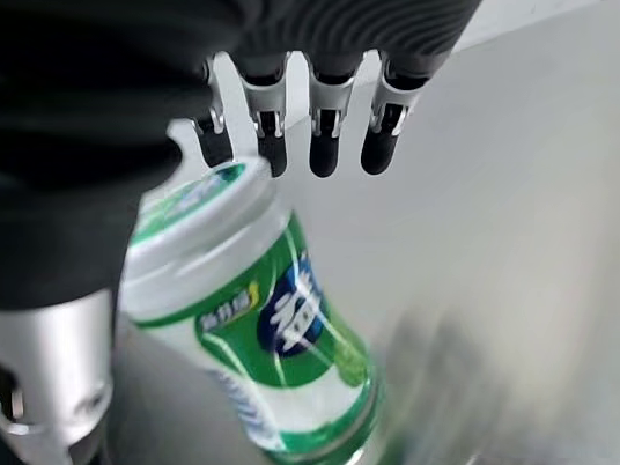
distance camera to point (135,245) = 82 mm
point (36,459) depth from viewpoint = 65 mm
depth to point (185,191) = 94 mm
d(point (236,279), point (36,459)) = 50 mm
farther item, point (83,408) vs point (236,279) = Point (236,279)
point (279,65) z-depth = 119 mm
